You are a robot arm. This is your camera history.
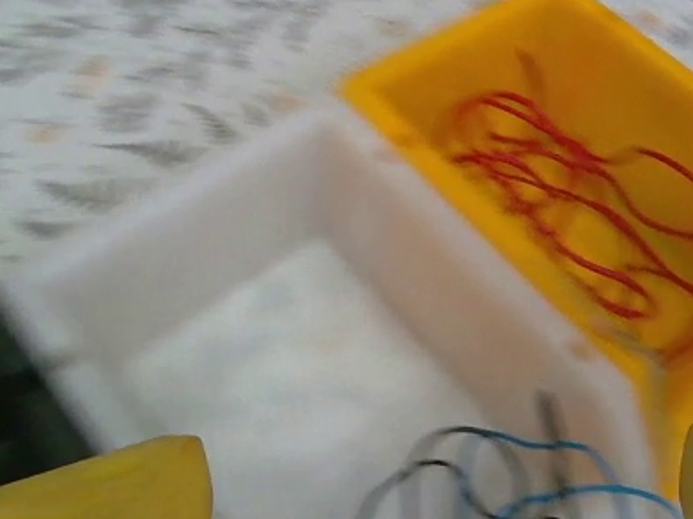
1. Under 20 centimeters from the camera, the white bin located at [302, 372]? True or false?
false
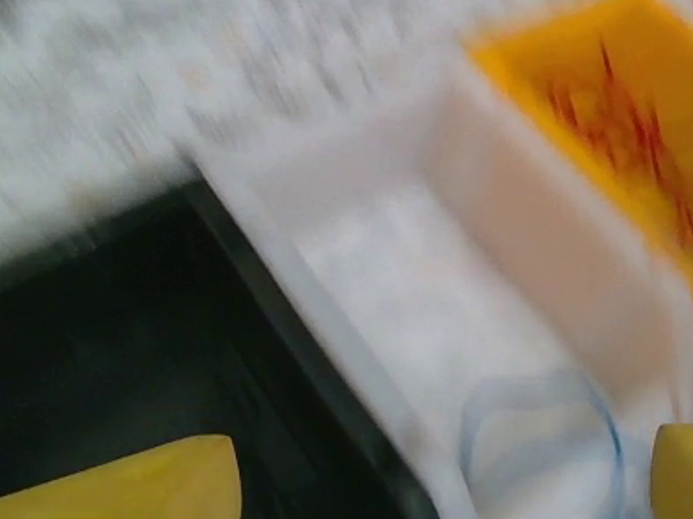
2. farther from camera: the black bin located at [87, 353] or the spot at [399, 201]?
the spot at [399, 201]
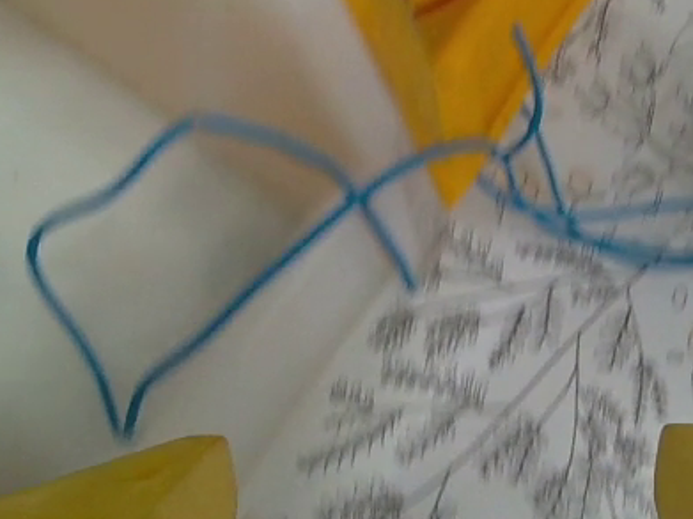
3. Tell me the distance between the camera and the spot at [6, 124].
16.3 centimeters
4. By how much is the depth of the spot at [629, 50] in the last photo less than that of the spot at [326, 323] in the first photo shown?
8.5 centimeters
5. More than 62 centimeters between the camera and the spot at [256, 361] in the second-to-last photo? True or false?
false
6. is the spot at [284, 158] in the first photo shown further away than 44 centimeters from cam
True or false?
false
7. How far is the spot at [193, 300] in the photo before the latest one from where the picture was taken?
29.9 centimeters
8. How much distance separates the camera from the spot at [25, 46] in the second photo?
37.5 centimeters
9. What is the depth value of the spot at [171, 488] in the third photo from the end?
8.9 centimeters
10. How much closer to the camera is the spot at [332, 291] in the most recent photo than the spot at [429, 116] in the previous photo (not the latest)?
17.0 centimeters
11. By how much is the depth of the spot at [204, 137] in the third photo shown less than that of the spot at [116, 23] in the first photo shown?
19.5 centimeters
